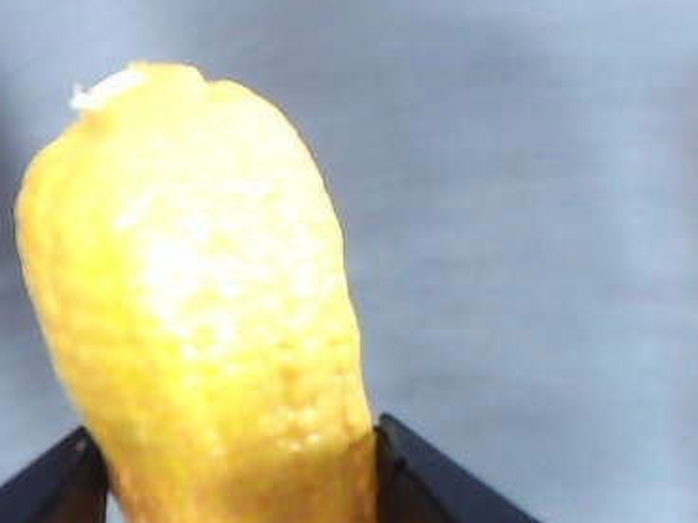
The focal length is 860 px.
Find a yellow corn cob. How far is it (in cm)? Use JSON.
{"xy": [179, 235], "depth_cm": 14.6}
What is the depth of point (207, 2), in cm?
38.5
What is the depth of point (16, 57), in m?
0.341
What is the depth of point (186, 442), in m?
0.154
